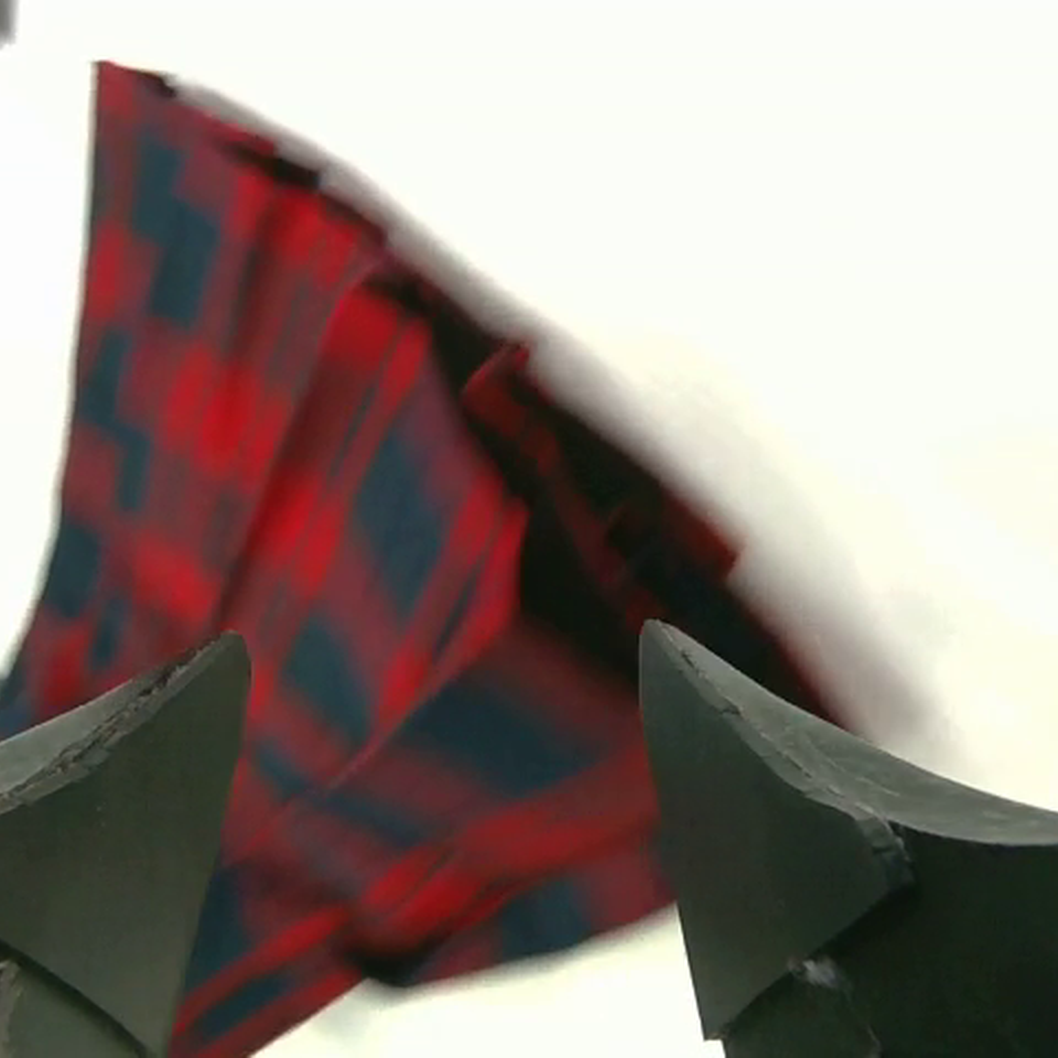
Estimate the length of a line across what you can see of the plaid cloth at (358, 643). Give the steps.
Actual size ≈ 32.7 cm
Edge pixels: (90, 195), (544, 953)
Size in pixels = √((544 - 90)² + (953 - 195)²) = 884 px
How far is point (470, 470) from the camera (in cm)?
22.9
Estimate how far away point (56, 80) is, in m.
0.403
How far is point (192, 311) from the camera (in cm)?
30.3
